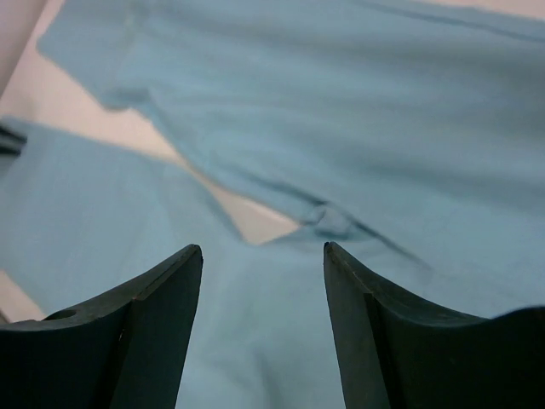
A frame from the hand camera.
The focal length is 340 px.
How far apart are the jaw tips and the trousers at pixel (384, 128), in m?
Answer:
0.203 m
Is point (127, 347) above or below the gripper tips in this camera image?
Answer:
below
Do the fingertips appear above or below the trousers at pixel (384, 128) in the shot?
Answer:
below
